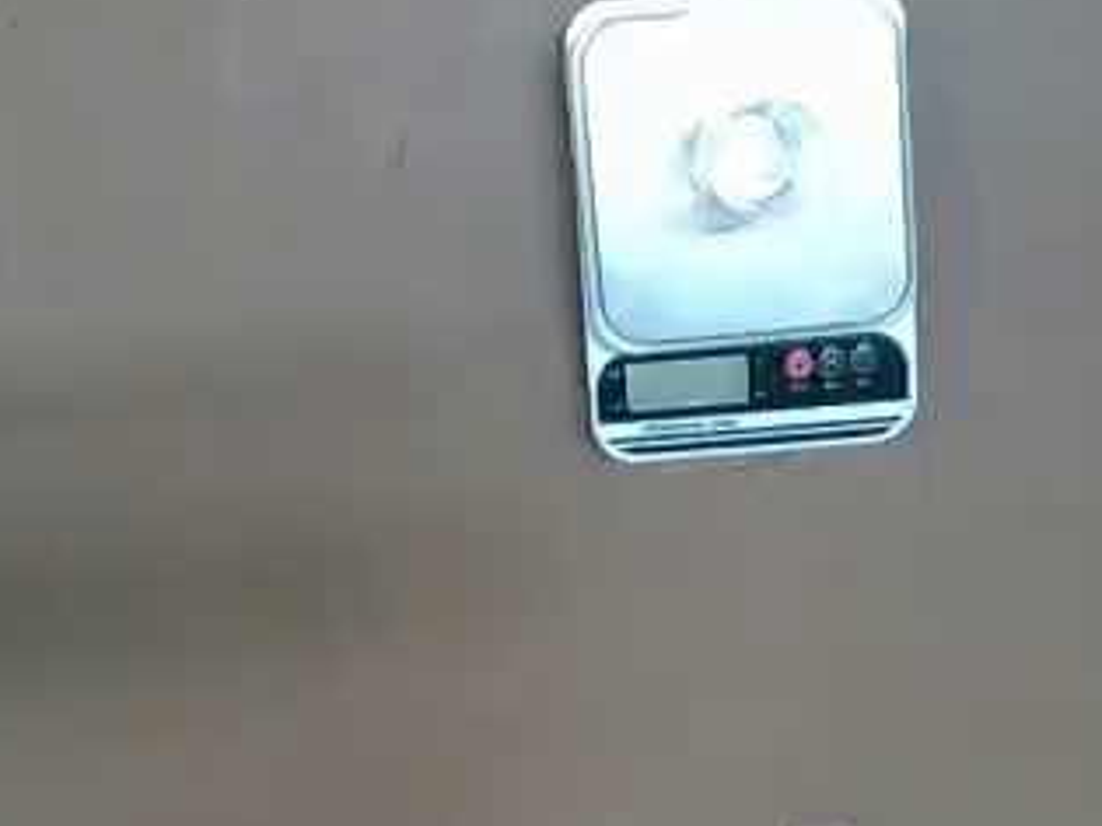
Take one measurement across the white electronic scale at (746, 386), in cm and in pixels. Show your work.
Physical span ≈ 14.1 cm
Edges: (583, 232), (911, 211)
Span in the image = sqrt((911 - 583)^2 + (232 - 211)^2) = 329 px
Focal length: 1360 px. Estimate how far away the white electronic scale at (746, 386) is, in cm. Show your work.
Distance from the camera = focal length * physical span / span in the image = 1360 * 14.1 / 329 = 58.3 cm
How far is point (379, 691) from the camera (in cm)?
65.0
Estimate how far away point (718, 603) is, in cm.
64.2
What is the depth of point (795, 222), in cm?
58.5
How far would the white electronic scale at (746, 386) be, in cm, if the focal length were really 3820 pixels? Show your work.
Distance from the camera = focal length * physical span / span in the image = 3820 * 14.1 / 329 = 163.7 cm
